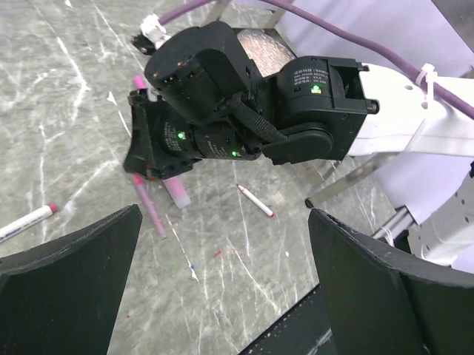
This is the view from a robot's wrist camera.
Working leftmost-first in the camera view, which should be grasped before the other, the white-barrelled pen @ [269, 212] or the white pen @ [48, 210]?

the white pen

Which would a tape measure from the camera show a bigger reading for, the white-barrelled pen @ [269, 212] or the white pen @ [48, 210]?

the white-barrelled pen

If you stood in front of the camera facing into its lens, which hand would be on the side of the white pen @ [48, 210]: left or right?

right

In a depth map where nearer surfaces are rendered brighter, which of the white pen @ [48, 210] or the white-barrelled pen @ [269, 212] would appear brighter?

the white pen

